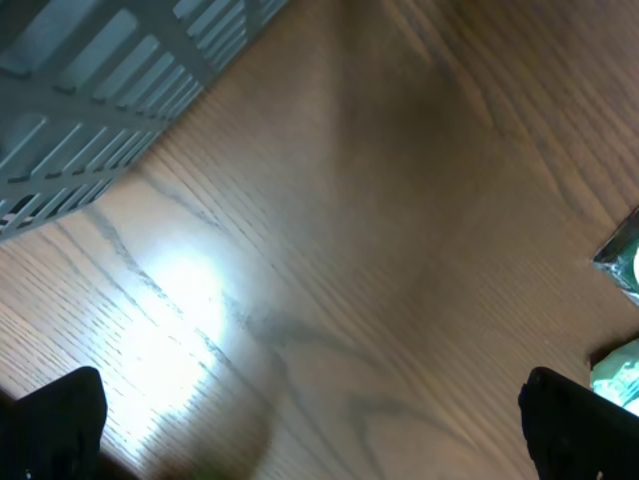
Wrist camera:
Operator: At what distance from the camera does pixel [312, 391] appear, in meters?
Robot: 0.325m
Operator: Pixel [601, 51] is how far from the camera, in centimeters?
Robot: 30.3cm
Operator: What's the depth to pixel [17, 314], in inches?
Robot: 11.8in
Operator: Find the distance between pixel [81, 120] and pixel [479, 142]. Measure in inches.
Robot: 9.9in
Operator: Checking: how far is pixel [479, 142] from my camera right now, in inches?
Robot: 12.0in
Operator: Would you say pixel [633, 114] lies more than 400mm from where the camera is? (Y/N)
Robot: N
